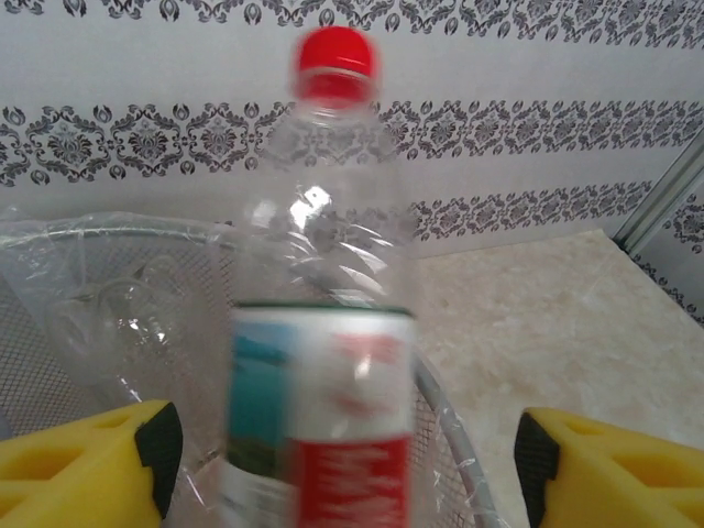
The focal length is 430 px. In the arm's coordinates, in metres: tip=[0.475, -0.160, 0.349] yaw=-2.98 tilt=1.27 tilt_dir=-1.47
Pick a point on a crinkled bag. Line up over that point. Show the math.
Crinkled bag: at (120, 292)
Going straight down, the gripper lands: below the image
Error right in the image ~ -0.104 m
Error up in the image ~ 0.112 m
Image right, in the arm's axes = (cos(yaw), sin(yaw)) = (cos(-2.98), sin(-2.98)) = (-0.987, -0.161)
Image up, in the arm's axes = (-sin(yaw), cos(yaw)) = (0.161, -0.987)
Move = error right * image right + error up * image up = -0.104 * (-0.987, -0.161) + 0.112 * (0.161, -0.987) = (0.121, -0.094) m
New position = tip + move = (0.475, -0.160) + (0.121, -0.094) = (0.596, -0.254) m
Distance to move = sqrt(0.121**2 + (-0.094)**2) = 0.153 m
Lined up already (within 0.02 m)? 0.153 >= 0.02, so no
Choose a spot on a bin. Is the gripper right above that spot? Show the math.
Bin: at (55, 380)
Going straight down, the gripper lands: below the image
Error right in the image ~ -0.136 m
Error up in the image ~ 0.082 m
Image right, in the arm's axes = (cos(yaw), sin(yaw)) = (cos(-2.98), sin(-2.98)) = (-0.987, -0.161)
Image up, in the arm's axes = (-sin(yaw), cos(yaw)) = (0.161, -0.987)
Move = error right * image right + error up * image up = -0.136 * (-0.987, -0.161) + 0.082 * (0.161, -0.987) = (0.147, -0.059) m
New position = tip + move = (0.475, -0.160) + (0.147, -0.059) = (0.622, -0.219) m
Distance to move = sqrt(0.147**2 + (-0.059)**2) = 0.158 m
Lined up (within 0.02 m)? 0.158 >= 0.02, so no
